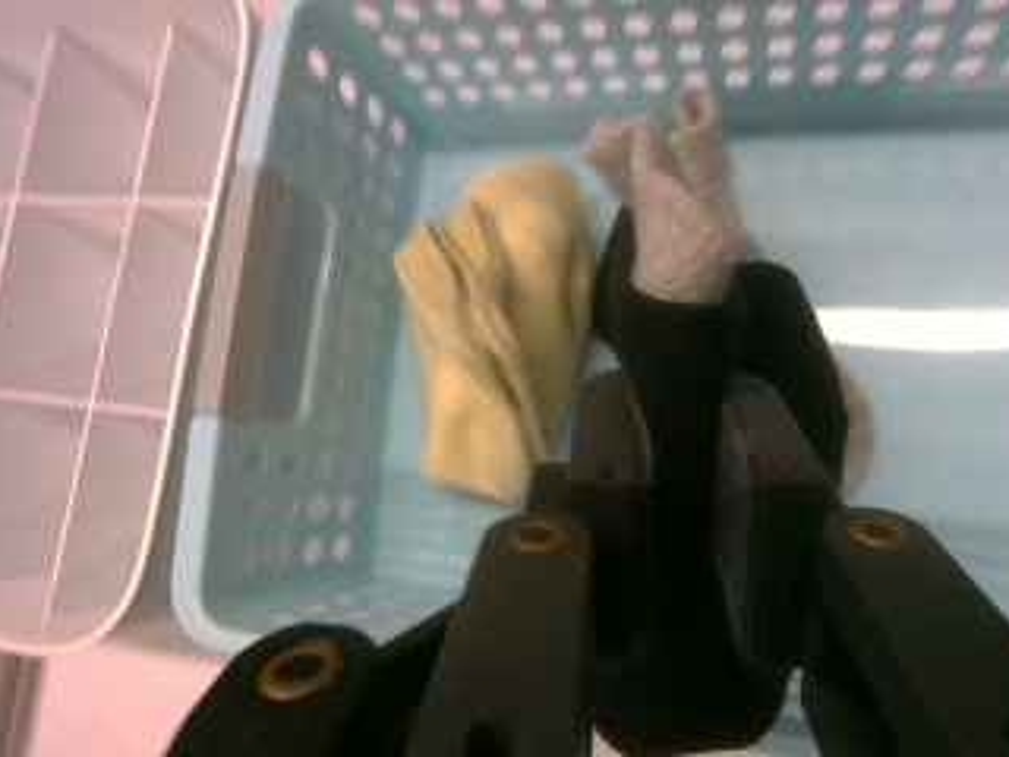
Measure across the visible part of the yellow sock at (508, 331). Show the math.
True span ≈ 6.1 cm
Endpoints: (415, 345), (587, 321)
Span in pixels = √((587 − 415)² + (345 − 321)²) = 174 px
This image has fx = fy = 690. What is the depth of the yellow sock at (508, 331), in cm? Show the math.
Distance from the camera = focal length × true span ÷ span in pixels = 690 × 6.1 ÷ 174 = 24.2 cm
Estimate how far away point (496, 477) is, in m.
0.225
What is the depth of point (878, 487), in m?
0.232
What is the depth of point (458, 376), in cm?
22.1
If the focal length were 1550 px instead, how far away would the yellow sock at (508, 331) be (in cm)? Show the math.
Distance from the camera = focal length × true span ÷ span in pixels = 1550 × 6.1 ÷ 174 = 54.3 cm
